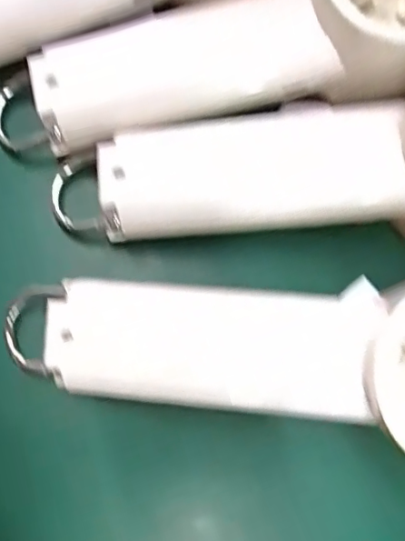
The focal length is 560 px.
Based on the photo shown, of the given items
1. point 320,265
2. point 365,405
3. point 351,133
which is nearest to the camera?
point 365,405

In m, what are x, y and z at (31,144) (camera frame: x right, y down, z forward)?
(-0.070, -0.051, 0.230)

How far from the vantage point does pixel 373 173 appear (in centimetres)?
20.6

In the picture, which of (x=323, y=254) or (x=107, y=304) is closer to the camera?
(x=107, y=304)

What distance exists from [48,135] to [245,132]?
0.080 metres

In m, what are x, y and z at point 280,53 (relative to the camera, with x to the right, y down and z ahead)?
(0.029, -0.081, 0.217)

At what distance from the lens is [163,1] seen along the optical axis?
230 mm

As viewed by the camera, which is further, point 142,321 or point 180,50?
point 180,50

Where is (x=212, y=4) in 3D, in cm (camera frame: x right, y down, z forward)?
(0.4, -10.2, 22.3)

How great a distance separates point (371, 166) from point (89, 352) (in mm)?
121

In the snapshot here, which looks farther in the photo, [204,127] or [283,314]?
[204,127]

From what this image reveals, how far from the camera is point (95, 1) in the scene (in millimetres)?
222

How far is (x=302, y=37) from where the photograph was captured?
0.215 meters

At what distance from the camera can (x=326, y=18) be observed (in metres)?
0.213

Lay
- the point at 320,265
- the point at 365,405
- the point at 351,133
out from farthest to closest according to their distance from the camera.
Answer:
the point at 320,265
the point at 351,133
the point at 365,405

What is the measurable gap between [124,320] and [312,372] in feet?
0.225

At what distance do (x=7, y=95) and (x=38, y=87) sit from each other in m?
0.028

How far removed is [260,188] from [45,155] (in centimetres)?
9.2

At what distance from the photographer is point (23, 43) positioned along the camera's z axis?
0.742 ft

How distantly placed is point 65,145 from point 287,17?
0.098 metres

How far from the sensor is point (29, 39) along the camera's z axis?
0.738 ft

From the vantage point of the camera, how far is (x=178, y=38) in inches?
8.77

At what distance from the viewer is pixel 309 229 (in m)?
0.221
